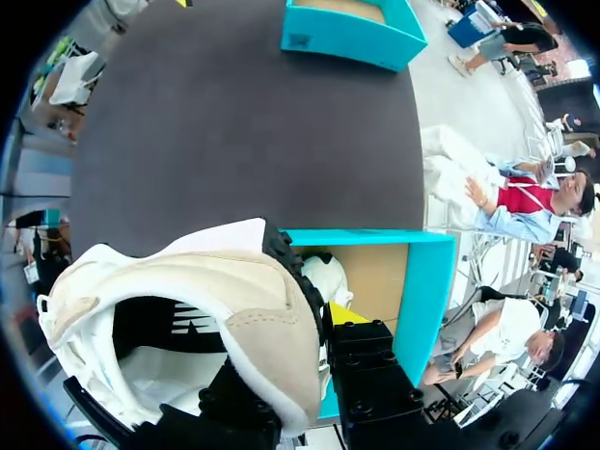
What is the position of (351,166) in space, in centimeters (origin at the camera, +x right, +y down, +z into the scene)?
(9.9, -11.5, 37.6)

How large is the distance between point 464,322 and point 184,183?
1375 millimetres

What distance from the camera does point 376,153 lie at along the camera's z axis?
38.0cm

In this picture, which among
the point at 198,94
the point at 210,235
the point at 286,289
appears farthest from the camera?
the point at 198,94

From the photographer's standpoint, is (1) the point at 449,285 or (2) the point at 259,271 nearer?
(2) the point at 259,271

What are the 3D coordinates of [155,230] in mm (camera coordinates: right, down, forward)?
(-298, 10, 342)

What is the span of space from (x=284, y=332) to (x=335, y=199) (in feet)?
1.088

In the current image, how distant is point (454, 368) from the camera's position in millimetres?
663

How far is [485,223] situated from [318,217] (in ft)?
3.040

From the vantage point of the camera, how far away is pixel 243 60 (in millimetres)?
329

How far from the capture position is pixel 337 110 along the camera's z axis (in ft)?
1.191

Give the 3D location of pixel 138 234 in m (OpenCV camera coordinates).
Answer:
(-0.350, 0.019, 0.336)

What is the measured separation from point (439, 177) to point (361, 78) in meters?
0.605

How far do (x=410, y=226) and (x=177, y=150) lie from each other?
518 mm

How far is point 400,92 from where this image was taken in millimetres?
374

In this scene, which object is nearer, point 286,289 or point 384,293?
point 286,289

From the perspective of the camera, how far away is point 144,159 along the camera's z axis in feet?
1.068

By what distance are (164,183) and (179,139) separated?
0.094 m

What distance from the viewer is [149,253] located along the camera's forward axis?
0.342 metres

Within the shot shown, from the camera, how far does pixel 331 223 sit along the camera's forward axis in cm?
37.9

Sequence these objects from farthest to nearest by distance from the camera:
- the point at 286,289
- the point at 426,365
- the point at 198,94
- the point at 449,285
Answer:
1. the point at 426,365
2. the point at 198,94
3. the point at 449,285
4. the point at 286,289

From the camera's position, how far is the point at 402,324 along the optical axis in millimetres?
388
